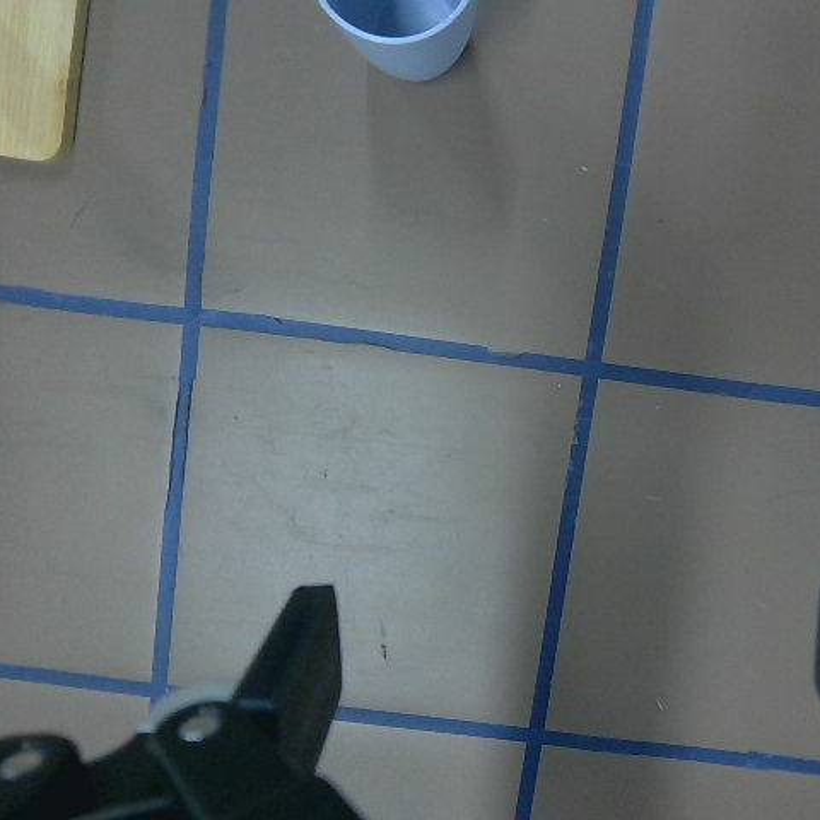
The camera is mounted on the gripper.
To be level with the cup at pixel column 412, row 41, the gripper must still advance 24.2 centimetres.
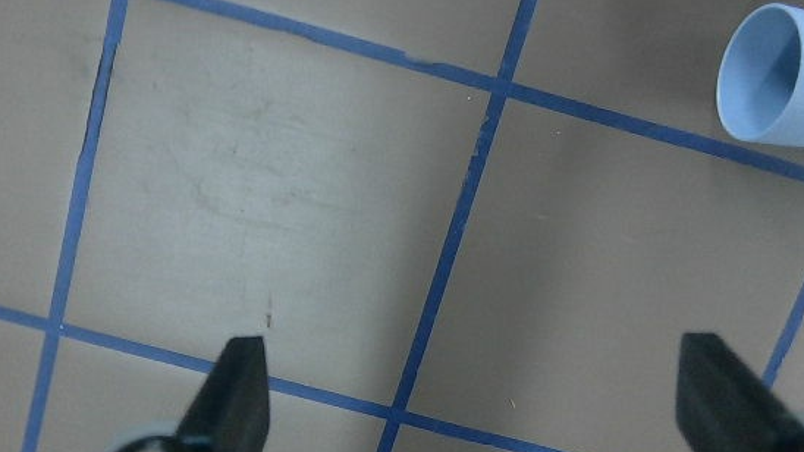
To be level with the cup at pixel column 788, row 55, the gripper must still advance 27.9 centimetres.
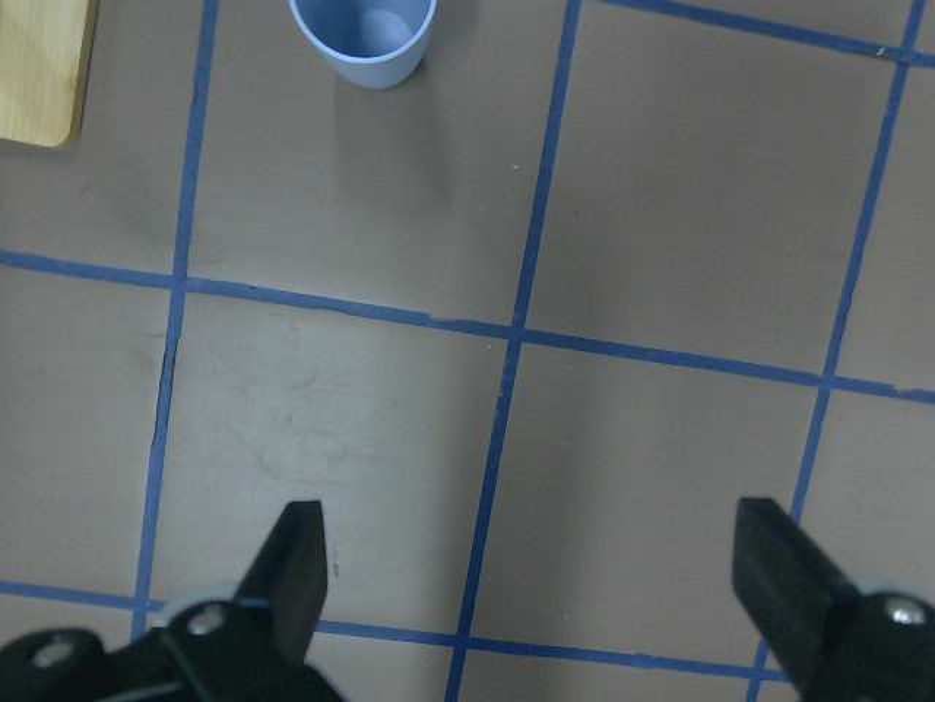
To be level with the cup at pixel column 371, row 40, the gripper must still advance 34.4 centimetres.
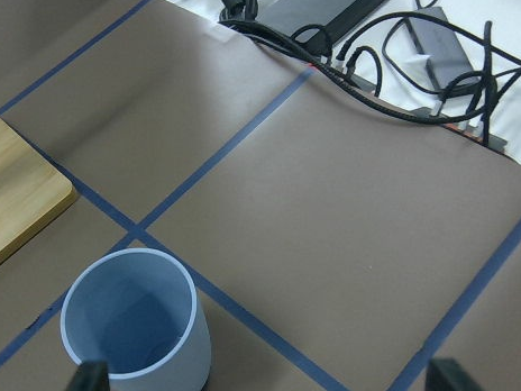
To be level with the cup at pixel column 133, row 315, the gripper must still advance 19.2 centimetres.
